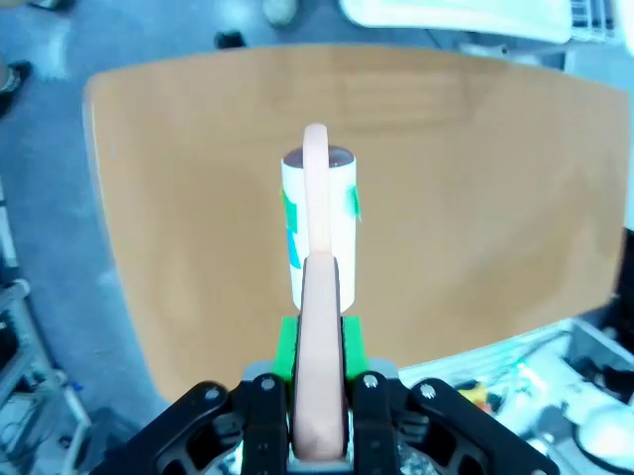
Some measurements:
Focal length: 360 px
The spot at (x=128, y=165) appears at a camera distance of 479 millimetres.
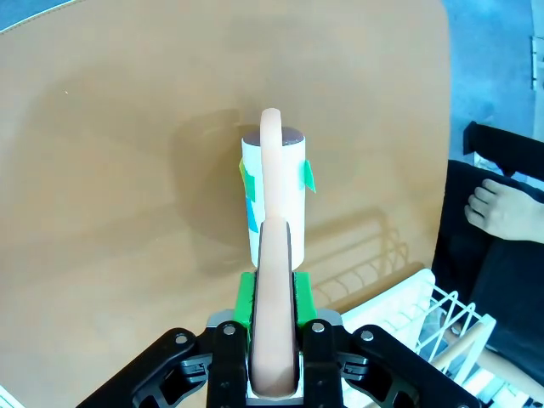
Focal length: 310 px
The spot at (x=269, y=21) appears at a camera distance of 194 millimetres.
